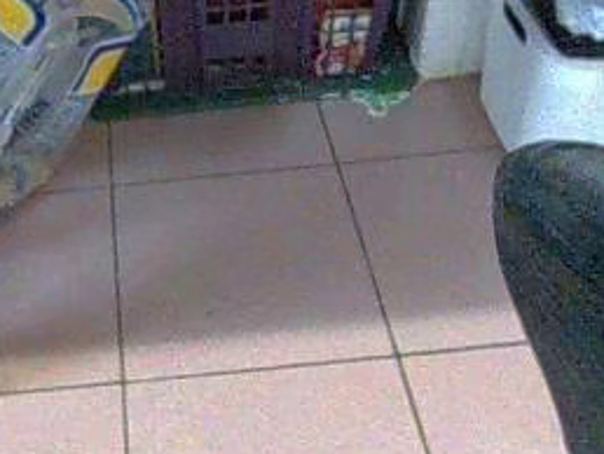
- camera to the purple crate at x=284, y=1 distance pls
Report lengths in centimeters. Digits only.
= 109.6
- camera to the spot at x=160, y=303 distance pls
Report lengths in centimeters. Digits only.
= 97.6
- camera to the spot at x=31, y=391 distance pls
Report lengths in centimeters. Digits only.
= 90.5
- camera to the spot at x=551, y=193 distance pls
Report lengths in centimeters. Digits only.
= 9.8
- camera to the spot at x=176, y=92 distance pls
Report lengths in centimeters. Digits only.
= 116.5
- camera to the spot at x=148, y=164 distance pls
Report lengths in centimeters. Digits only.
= 109.3
